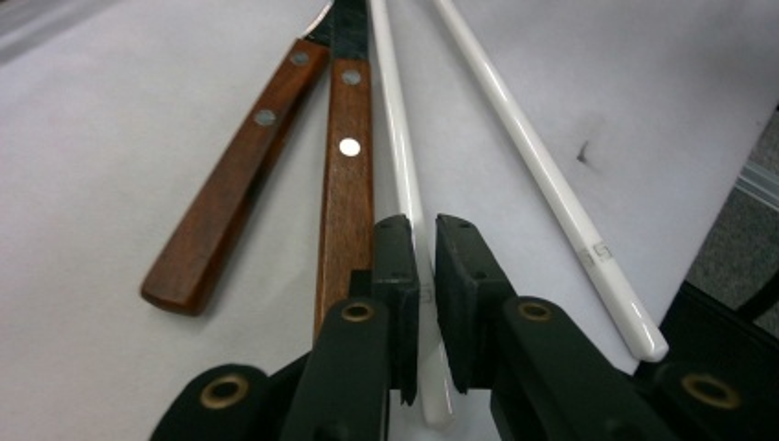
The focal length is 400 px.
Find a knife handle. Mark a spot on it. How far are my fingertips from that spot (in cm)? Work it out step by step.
Where the fingertips would meet: pixel (423, 247), depth ≈ 11.4 cm
Knife handle: pixel (346, 173), depth ≈ 11.6 cm
Ahead = object depth - fingertip depth = 11.6 - 11.4 = 0.2 cm
Right of the fingertips ≈ -2.2 cm
Down from the fingertips ≈ -2.1 cm
Total distance = √(ahead² + right² + down²) = √(0.2² + (-2.2)² + (-2.1)²) = 3.0 cm
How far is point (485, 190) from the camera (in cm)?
12.9
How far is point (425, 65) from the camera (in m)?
0.150
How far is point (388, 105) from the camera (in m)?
0.136
